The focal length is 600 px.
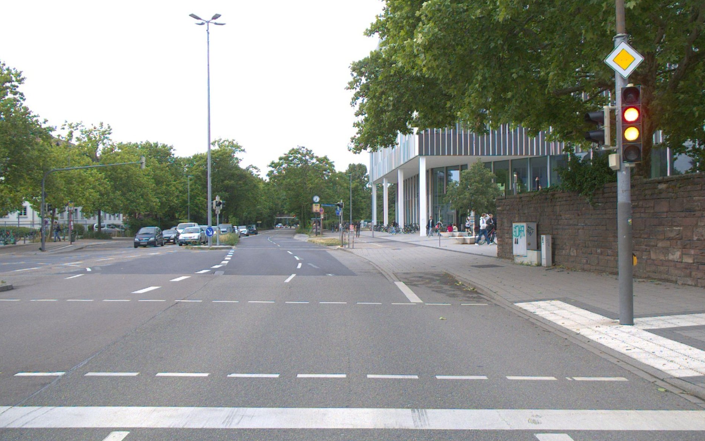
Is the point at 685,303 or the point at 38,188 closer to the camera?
the point at 685,303

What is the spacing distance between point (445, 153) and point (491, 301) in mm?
52276

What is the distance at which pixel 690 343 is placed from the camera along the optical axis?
746 cm

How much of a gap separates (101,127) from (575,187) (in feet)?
211

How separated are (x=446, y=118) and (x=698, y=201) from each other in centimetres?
1055

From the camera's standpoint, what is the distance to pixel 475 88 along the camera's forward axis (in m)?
13.7

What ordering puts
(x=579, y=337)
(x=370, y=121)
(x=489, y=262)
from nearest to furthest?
(x=579, y=337), (x=370, y=121), (x=489, y=262)

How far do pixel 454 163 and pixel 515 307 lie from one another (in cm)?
6324

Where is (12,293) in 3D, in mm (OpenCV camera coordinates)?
(-7463, 1519, 13308)

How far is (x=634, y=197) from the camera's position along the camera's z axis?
588 inches

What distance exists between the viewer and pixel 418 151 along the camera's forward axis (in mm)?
63454

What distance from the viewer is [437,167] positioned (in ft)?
255

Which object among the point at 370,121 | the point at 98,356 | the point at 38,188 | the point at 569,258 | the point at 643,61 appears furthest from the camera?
the point at 38,188

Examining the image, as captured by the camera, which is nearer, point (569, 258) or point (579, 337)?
point (579, 337)

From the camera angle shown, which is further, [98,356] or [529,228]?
[529,228]

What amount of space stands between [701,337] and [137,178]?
68.1 meters

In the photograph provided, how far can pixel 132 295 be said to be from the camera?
13012 millimetres

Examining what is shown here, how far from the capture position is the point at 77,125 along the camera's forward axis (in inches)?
2252

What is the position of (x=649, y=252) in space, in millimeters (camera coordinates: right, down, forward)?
(7084, 725, 14334)

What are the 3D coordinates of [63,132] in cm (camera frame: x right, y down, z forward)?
(-2697, -780, 5662)

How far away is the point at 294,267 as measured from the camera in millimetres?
22123

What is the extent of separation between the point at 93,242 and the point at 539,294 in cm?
5213

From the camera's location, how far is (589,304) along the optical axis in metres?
11.1
